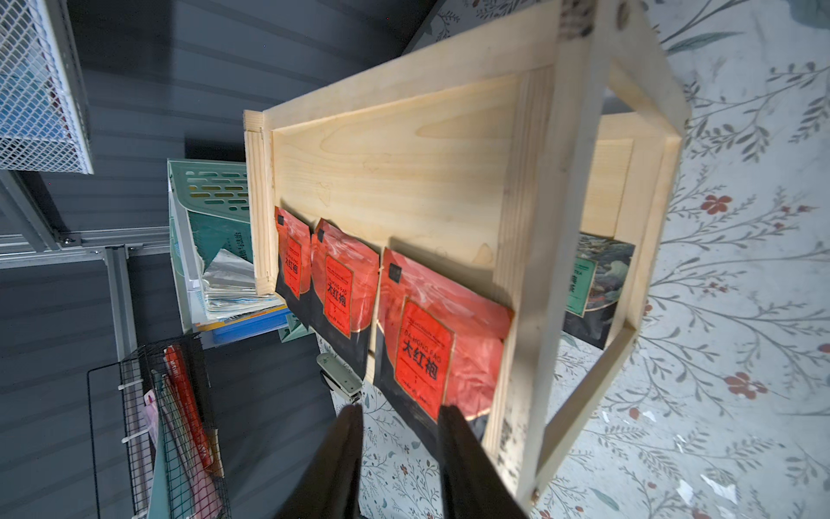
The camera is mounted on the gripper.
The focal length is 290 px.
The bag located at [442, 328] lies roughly 4.7 centimetres from the fingertips.
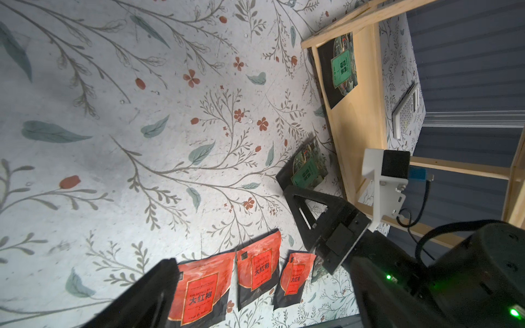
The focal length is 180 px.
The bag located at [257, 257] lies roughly 17.7 centimetres from the fingertips.
